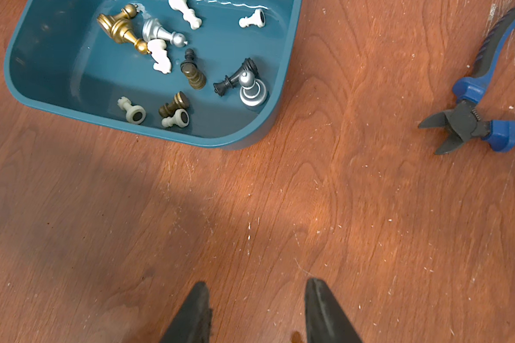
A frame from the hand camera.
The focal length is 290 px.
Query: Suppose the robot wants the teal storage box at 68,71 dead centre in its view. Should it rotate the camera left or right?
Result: left
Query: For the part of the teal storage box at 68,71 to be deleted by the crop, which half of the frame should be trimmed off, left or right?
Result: left
